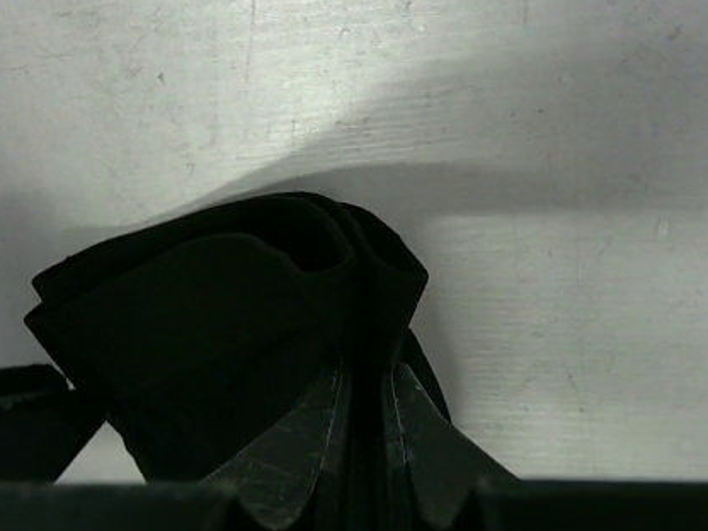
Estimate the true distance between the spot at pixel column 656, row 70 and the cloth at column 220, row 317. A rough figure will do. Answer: 0.14 metres
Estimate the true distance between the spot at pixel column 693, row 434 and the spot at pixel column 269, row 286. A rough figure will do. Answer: 0.14 metres
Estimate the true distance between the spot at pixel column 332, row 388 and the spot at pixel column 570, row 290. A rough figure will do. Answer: 0.10 metres
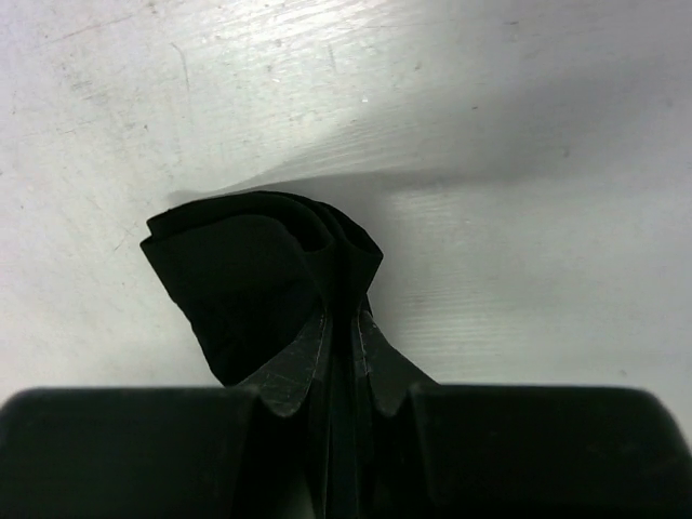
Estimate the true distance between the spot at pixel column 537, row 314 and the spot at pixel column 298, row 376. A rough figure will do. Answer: 0.17 metres
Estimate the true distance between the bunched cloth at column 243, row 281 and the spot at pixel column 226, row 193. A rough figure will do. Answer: 0.05 metres
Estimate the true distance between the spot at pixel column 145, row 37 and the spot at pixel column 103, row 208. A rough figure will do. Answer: 0.10 metres
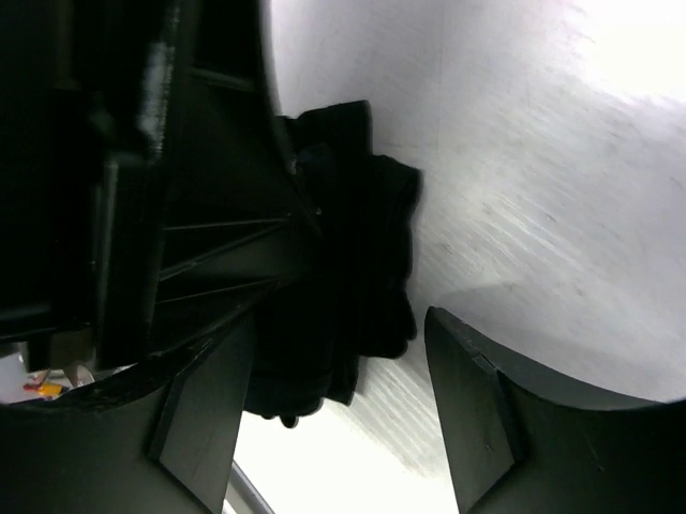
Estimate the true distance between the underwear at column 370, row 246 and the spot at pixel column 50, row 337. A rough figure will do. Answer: 0.10 metres
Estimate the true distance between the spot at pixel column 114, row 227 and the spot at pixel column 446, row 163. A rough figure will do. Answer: 0.10 metres
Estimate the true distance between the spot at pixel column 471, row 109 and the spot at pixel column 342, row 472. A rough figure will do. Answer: 0.17 metres
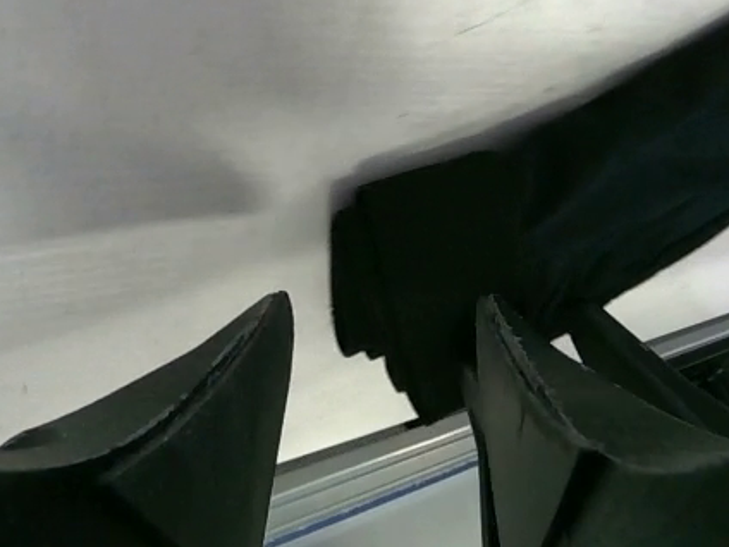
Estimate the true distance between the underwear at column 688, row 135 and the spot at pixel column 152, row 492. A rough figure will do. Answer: 0.18 metres
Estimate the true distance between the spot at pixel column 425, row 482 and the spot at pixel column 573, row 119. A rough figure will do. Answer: 0.29 metres
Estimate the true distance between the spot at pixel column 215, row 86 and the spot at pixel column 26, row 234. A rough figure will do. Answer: 0.05 metres
